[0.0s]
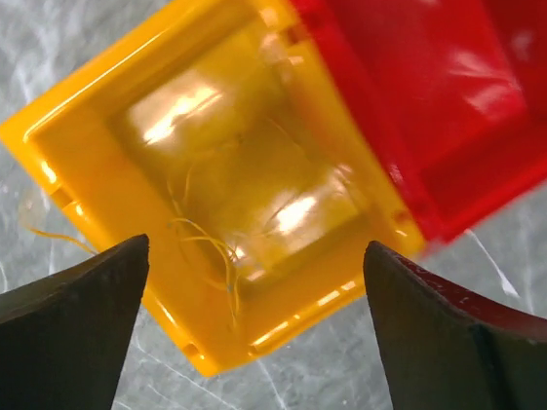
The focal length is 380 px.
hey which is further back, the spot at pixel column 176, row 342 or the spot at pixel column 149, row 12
the spot at pixel column 149, row 12
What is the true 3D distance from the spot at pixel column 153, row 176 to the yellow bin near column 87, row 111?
around 7.2 centimetres
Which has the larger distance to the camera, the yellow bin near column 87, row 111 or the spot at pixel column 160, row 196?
the spot at pixel column 160, row 196
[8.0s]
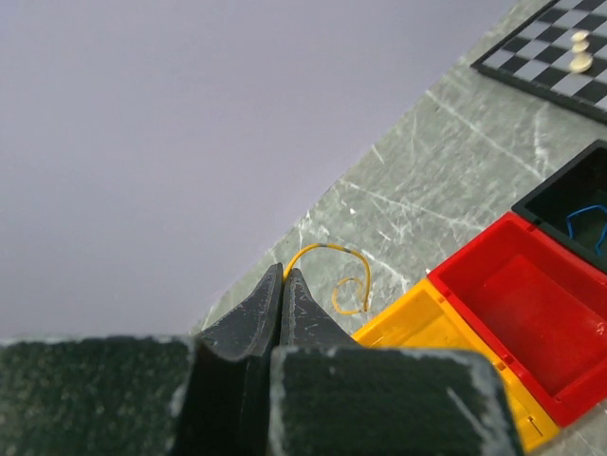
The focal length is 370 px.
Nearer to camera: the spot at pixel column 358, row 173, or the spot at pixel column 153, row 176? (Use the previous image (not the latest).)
the spot at pixel column 358, row 173
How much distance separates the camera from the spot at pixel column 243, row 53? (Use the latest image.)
around 54.3 centimetres
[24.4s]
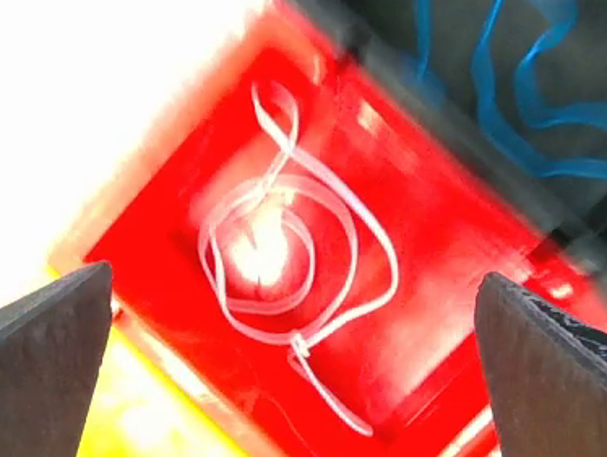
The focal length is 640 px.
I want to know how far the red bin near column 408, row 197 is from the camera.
around 28.7 centimetres
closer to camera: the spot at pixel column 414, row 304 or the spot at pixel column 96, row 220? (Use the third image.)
the spot at pixel column 96, row 220
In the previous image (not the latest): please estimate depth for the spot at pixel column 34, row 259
around 55.2 centimetres
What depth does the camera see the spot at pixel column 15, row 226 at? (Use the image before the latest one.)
around 51.8 centimetres
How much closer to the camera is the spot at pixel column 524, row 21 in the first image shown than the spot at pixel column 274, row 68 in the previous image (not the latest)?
37.5 centimetres
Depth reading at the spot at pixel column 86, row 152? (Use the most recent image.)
around 30.6 centimetres
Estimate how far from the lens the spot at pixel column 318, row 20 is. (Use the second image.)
around 56.8 centimetres
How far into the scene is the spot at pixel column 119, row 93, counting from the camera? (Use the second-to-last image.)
around 49.7 centimetres
